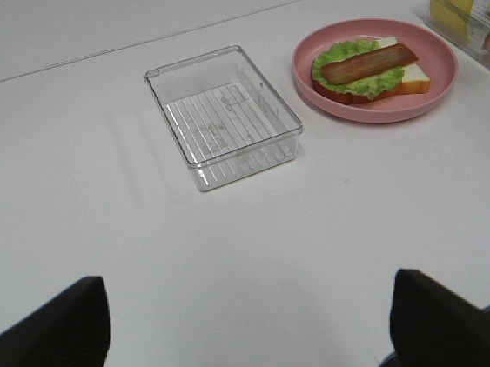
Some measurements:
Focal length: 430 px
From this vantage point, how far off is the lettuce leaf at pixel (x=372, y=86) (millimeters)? 536 mm.
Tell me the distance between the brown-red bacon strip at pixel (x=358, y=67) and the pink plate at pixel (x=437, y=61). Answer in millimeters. 114 mm.
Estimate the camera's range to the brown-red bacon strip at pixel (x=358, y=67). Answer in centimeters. 55.5 cm.
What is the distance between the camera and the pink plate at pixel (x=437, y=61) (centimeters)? 57.7 cm.
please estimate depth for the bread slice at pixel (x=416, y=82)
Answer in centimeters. 54.3 cm.
